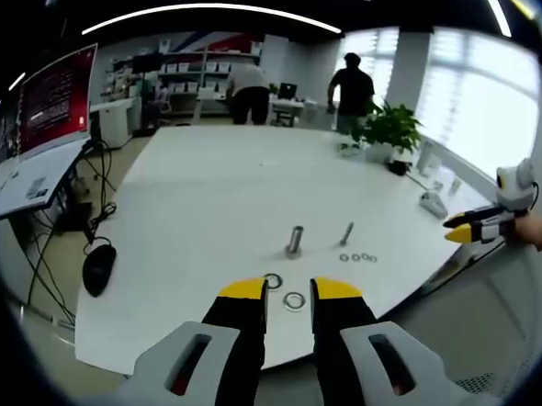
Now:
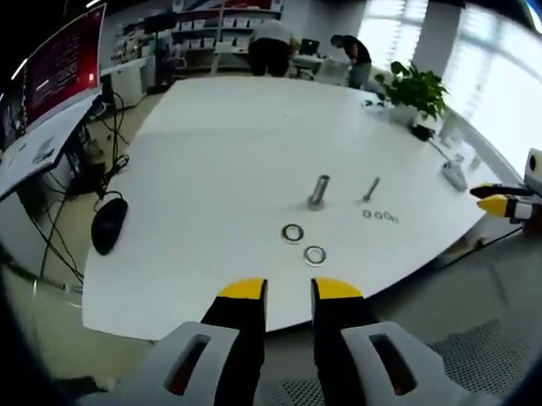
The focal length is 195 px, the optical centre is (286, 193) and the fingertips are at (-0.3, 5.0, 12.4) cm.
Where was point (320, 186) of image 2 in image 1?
[295, 237]
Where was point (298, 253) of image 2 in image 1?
[278, 299]
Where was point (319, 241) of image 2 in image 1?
[297, 287]
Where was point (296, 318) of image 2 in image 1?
[288, 356]
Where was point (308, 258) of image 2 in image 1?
[288, 304]
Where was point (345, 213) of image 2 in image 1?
[323, 259]
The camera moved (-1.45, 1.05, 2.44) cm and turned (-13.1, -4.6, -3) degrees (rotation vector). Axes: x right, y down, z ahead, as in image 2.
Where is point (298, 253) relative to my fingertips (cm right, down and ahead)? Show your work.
Same point in image 1: (278, 299)
Lens distortion: too large to triangulate
Depth by eye ~ 28.5 cm
Right of the camera ~ 1.8 cm
Down from the camera ~ 9.0 cm
From the fingertips = (right, down, depth) - fingertips = (1.8, 9.0, 28.5) - (-0.3, 5.0, 12.4) = (2.1, 4.0, 16.1) cm
Between the fingers? no
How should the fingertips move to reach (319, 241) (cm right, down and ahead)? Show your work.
Same point in image 1: (297, 287)
Lens distortion: small
Corrected for the turn = (297, 287) rotated by (13.1, 4.6, 3) degrees = (308, 238)
Parallax in x = 308 - 319 = -11 px
Pixels from centre = 308 - 286 = 22 px
Depth = (focal length * move right - pixels from centre * move ahead) / parallax = (195 * (-1.45) - 22 * 2.44) / (-11) = (-282.75 - 53.68) / (-11) = -336.43 / (-11) = 30.6 cm
Right of the camera ~ 5.3 cm
Down from the camera ~ 7.7 cm
From the fingertips = (right, down, depth) - fingertips = (5.3, 7.7, 30.6) - (-0.3, 5.0, 12.4) = (5.6, 2.7, 18.2) cm
Between the fingers? no
